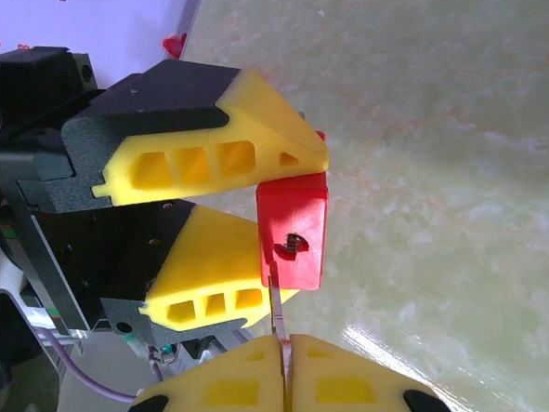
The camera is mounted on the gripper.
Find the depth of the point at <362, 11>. 36.6 cm
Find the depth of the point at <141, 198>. 9.8 cm
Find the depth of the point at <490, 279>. 24.4 cm
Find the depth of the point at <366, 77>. 34.8 cm
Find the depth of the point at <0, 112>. 9.6 cm
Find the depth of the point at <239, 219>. 15.2 cm
